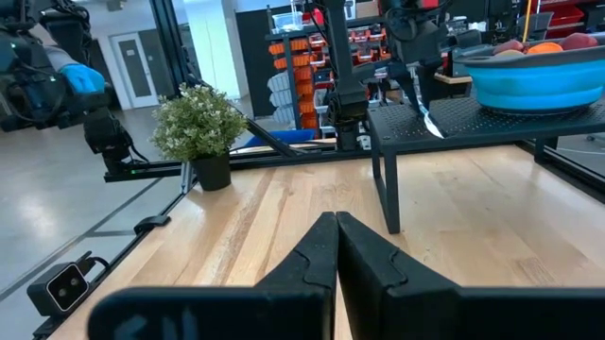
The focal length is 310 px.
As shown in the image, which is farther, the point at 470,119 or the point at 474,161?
the point at 474,161

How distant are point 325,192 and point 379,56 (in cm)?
190.9

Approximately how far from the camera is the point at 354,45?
218.0cm

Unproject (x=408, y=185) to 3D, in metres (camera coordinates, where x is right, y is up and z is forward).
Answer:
(0.194, -0.027, 0.562)

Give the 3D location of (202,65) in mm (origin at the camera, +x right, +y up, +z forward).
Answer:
(-1591, 1663, 4781)

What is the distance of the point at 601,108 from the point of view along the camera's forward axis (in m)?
0.383

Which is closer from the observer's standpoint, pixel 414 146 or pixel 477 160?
pixel 414 146

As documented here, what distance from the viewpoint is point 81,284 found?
0.384 m

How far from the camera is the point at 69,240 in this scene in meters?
2.270

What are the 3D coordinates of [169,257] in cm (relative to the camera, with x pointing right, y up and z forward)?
(-20.0, -12.9, 45.1)

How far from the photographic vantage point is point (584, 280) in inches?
12.31

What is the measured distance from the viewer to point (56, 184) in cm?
353.1

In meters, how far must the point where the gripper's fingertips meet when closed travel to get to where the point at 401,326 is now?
0.060

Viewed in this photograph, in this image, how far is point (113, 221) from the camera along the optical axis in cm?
247.9

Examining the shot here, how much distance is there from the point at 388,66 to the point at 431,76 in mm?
67

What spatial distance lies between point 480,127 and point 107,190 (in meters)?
3.606

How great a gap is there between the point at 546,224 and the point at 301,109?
2507 mm

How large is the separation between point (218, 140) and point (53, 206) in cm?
330.4

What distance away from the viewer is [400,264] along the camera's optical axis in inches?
2.59

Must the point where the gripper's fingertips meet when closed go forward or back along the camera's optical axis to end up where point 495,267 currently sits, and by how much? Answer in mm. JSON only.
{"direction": "forward", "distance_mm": 236}

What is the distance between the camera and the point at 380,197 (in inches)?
20.92

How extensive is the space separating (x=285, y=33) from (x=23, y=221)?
9.350 feet

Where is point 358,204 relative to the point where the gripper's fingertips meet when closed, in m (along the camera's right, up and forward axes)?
(0.084, -0.039, 0.415)

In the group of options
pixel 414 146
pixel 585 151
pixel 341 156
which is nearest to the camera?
pixel 414 146

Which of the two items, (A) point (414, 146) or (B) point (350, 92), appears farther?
(B) point (350, 92)

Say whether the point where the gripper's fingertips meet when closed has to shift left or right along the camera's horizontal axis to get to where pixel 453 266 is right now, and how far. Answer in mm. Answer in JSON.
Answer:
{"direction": "right", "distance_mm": 166}

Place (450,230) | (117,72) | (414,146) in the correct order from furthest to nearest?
(117,72), (450,230), (414,146)
